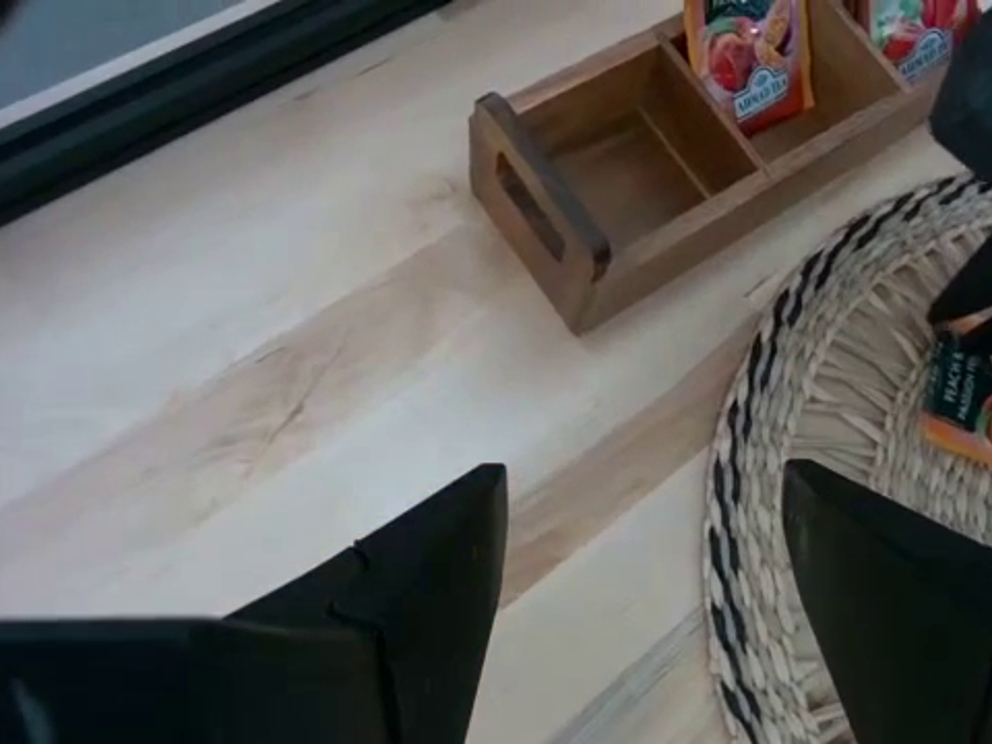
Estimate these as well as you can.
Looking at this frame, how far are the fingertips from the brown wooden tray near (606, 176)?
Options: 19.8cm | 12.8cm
19.8cm
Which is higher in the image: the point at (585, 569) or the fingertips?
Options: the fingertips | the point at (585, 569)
the fingertips
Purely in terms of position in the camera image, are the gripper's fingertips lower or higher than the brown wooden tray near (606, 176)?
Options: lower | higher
lower
